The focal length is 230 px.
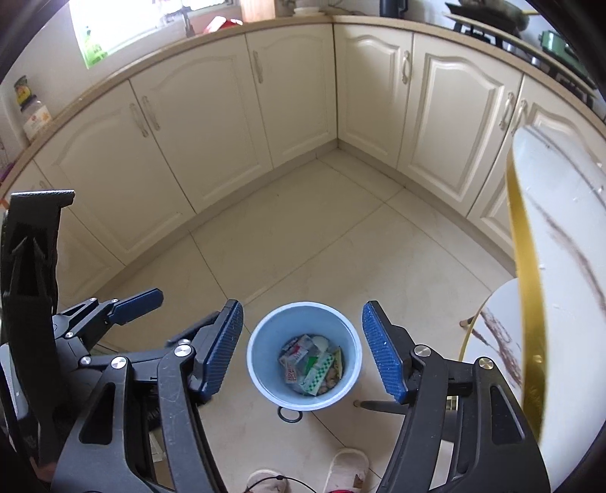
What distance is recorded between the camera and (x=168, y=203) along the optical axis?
0.85 m

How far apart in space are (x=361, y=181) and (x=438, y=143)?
0.45 m

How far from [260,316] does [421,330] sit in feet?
1.83

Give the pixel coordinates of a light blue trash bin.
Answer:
(261, 334)

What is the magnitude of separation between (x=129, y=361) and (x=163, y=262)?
1053mm

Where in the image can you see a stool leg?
(382, 407)

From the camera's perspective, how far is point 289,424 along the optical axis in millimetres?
558

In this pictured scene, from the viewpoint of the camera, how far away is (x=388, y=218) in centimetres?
97.0

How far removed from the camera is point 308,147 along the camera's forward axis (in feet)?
3.78

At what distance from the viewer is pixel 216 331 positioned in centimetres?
8.5

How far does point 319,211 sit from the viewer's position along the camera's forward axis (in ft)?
3.36

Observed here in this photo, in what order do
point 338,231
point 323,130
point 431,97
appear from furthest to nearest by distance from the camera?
point 323,130, point 338,231, point 431,97

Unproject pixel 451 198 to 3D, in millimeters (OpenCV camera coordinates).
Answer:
(650, -199, 843)

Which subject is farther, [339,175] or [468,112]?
[339,175]

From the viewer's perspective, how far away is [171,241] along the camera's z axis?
0.98 metres

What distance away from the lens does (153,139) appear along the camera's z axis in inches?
25.05

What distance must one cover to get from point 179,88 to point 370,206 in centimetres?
91.1

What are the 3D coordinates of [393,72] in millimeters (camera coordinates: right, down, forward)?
(363, -672, 680)

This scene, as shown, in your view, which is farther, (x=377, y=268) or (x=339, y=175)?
(x=339, y=175)
